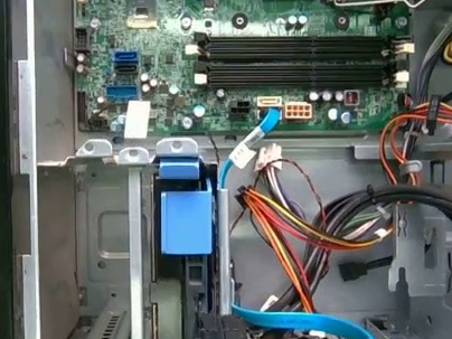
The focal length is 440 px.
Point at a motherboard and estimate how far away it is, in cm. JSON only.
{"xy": [210, 19], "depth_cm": 32.4}
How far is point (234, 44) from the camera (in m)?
0.317
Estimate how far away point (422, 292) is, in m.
0.285
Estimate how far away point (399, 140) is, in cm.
32.5
